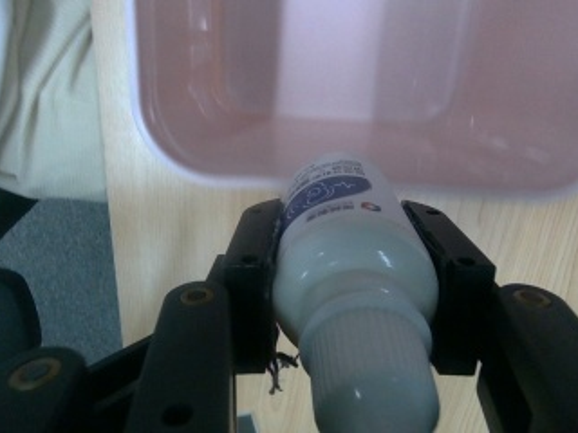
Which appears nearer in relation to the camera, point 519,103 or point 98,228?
point 519,103

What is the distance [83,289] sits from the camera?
0.960m

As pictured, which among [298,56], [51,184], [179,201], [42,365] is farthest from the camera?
[51,184]

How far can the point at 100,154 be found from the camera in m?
0.284

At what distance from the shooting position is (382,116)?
0.785 feet

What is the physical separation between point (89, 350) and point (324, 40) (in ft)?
3.511

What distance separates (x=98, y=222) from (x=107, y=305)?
0.223 metres

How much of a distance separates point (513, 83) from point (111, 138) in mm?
246

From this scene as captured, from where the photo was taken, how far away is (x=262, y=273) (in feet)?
0.253

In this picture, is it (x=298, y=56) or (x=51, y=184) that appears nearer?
(x=298, y=56)

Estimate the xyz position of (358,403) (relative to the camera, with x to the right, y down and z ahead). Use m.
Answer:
(0.010, 0.027, 0.056)

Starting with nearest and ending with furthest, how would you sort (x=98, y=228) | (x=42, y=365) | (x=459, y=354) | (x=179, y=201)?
(x=42, y=365), (x=459, y=354), (x=179, y=201), (x=98, y=228)

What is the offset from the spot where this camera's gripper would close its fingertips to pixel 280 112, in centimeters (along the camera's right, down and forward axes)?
(-1.7, -7.1, 12.6)

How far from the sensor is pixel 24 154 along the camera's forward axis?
11.21 inches

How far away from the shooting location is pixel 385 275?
0.073 metres

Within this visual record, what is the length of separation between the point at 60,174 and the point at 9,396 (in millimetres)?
281

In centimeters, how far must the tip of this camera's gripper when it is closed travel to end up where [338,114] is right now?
14.6

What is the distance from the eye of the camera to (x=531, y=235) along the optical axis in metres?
0.271

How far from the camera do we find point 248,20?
21.9 centimetres

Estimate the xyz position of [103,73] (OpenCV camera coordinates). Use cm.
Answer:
(-10.6, -8.3, 22.8)

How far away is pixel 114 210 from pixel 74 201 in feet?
2.344

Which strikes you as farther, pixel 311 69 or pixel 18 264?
pixel 18 264

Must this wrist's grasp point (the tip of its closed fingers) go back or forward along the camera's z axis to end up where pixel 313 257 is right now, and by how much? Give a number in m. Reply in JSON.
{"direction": "back", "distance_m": 0.036}

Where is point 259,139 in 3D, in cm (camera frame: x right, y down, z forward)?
(-1.8, -4.6, 23.7)

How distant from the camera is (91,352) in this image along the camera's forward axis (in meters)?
1.031

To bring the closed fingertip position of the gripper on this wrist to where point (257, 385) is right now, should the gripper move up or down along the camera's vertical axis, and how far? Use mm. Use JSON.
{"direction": "down", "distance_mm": 130}

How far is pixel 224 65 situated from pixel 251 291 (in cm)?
18.4
